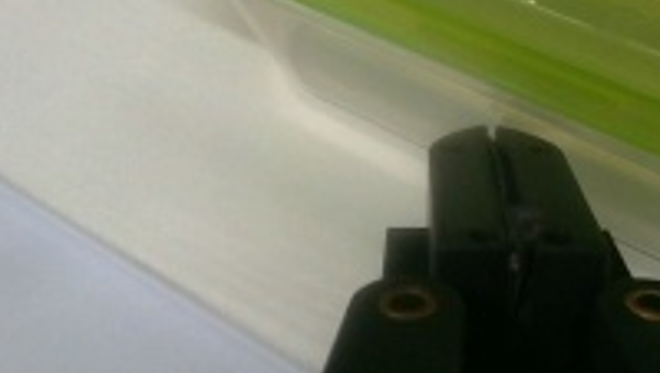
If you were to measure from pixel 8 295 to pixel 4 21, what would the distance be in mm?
64

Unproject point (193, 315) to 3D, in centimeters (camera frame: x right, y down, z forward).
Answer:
(-2.6, 2.5, 14.6)

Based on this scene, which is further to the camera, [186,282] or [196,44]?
[196,44]

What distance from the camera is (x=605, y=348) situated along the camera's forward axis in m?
0.07

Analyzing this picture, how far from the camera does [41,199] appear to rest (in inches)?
5.85

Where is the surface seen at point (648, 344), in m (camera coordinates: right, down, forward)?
(0.029, 0.015, 0.063)

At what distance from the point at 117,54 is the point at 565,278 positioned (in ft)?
0.40

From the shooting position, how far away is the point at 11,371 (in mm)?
147

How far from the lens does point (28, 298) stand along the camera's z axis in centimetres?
15.5

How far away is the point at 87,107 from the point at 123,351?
0.169ft

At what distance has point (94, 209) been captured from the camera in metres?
0.14

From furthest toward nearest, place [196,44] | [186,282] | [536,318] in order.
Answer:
[196,44]
[186,282]
[536,318]

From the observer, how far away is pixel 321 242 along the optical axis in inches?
5.20

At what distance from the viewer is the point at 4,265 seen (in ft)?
0.52

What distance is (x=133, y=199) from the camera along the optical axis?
14.4 centimetres

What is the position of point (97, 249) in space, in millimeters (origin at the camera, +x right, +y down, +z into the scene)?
(-45, 12, 148)

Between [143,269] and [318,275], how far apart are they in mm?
34

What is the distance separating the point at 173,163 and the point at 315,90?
3.2cm

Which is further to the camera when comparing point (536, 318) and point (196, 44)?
point (196, 44)

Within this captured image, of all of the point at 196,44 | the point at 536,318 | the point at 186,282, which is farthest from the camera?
the point at 196,44

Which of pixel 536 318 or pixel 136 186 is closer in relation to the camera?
pixel 536 318

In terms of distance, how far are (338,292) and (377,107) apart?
0.120ft

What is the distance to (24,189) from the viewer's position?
0.15m
